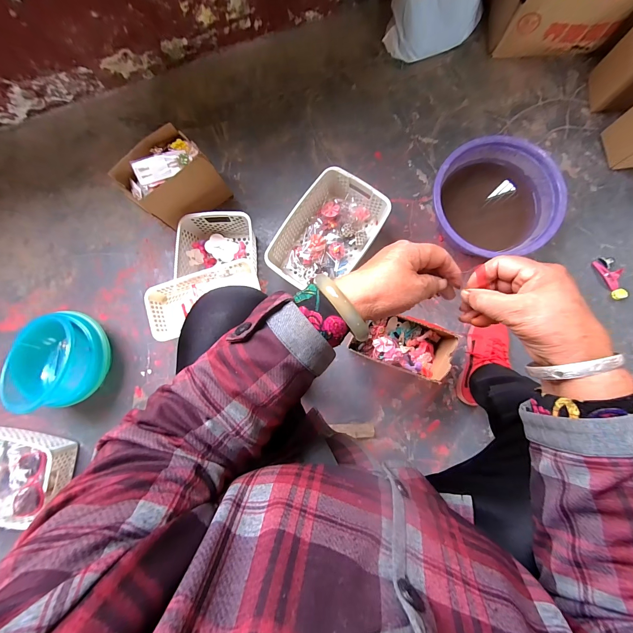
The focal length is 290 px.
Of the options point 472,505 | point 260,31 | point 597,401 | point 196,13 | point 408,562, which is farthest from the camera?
point 260,31

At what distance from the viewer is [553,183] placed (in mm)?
679

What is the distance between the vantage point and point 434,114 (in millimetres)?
823

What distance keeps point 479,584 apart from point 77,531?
256 millimetres

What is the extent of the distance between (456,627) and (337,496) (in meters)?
0.098

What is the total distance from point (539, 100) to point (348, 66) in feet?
1.793

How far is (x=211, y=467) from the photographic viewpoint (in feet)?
0.797

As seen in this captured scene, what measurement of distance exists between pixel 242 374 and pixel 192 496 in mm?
93

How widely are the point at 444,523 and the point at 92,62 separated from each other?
1256 mm

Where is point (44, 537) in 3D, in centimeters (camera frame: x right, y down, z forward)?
(-15.4, 12.5, 16.2)

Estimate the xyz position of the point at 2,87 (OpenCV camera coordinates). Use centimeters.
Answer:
(-84.8, -61.8, 77.4)

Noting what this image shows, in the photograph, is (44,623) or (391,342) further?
(391,342)

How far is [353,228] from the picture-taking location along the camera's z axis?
30.17 inches

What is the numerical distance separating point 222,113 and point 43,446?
1031 millimetres

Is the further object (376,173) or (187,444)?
(376,173)

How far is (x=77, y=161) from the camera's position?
86.6 centimetres

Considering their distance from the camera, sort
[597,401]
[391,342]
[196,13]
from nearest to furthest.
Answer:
1. [597,401]
2. [391,342]
3. [196,13]

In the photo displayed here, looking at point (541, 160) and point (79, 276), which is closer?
point (541, 160)

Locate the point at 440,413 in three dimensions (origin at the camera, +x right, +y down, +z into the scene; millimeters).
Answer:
(316, 248, 730)

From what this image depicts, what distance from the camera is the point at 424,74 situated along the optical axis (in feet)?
2.748

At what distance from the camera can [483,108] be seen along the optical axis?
0.814 meters

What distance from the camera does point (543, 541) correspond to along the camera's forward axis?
259mm

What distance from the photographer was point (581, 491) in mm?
224
